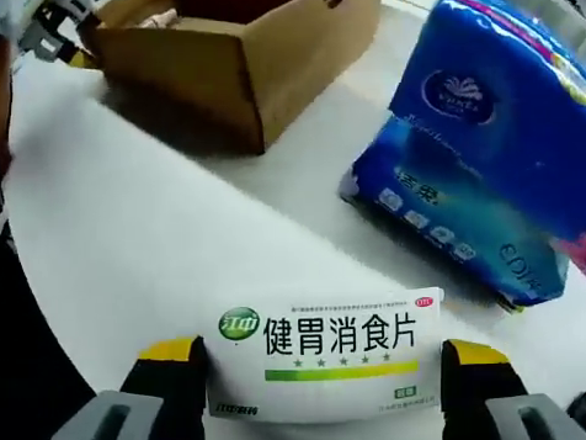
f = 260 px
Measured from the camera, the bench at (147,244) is 15.3 centimeters away.
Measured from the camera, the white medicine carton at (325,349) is 9.5 centimeters away.
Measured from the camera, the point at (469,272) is 13.0 centimeters away.
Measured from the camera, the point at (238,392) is 9.2 centimeters away.
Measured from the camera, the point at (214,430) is 11.3 centimeters away.
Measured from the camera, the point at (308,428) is 11.2 centimeters away.
